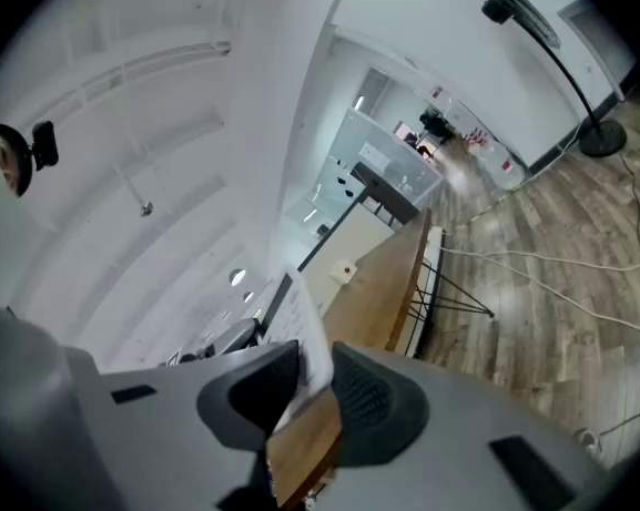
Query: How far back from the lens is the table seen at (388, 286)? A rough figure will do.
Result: Relative to the camera, the table seen at (388, 286) sits at a depth of 0.5 metres.
